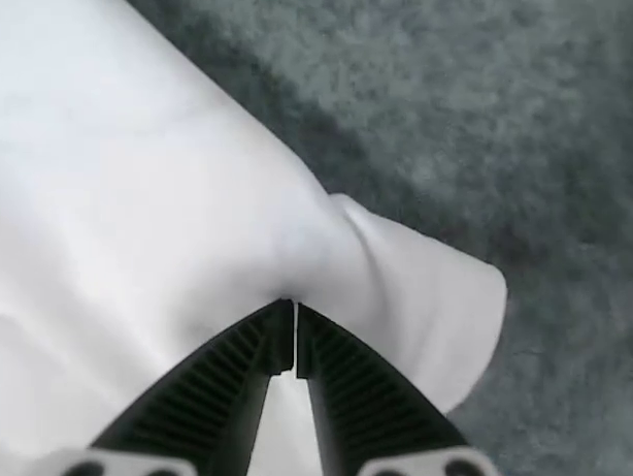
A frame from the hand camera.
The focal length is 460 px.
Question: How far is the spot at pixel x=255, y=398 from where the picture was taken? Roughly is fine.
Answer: 11 centimetres

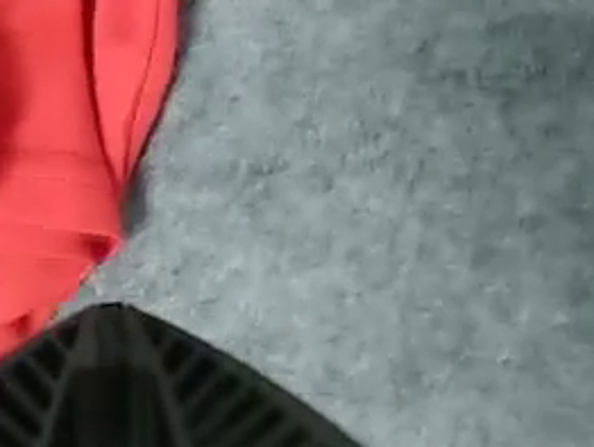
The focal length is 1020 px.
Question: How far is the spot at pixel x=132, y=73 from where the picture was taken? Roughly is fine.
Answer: 25 centimetres

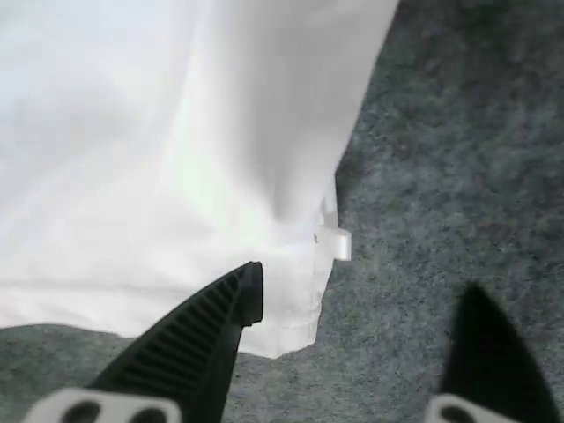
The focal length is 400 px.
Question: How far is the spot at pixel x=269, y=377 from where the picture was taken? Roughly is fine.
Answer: 22 centimetres

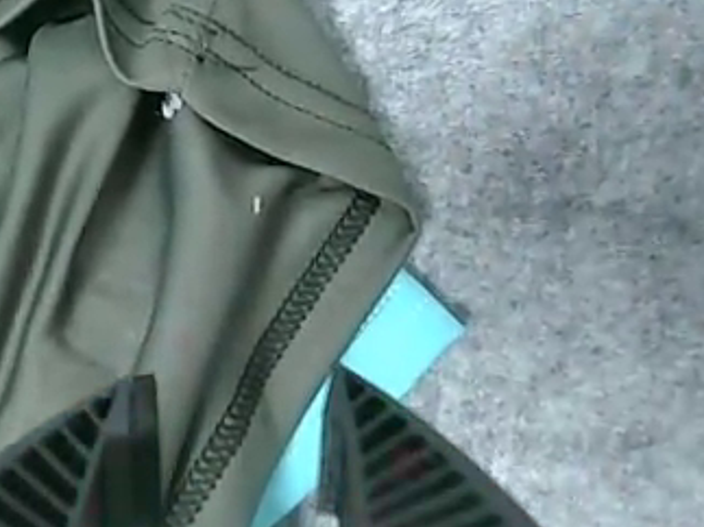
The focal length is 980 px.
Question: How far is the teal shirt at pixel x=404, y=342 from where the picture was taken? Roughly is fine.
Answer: 22 centimetres

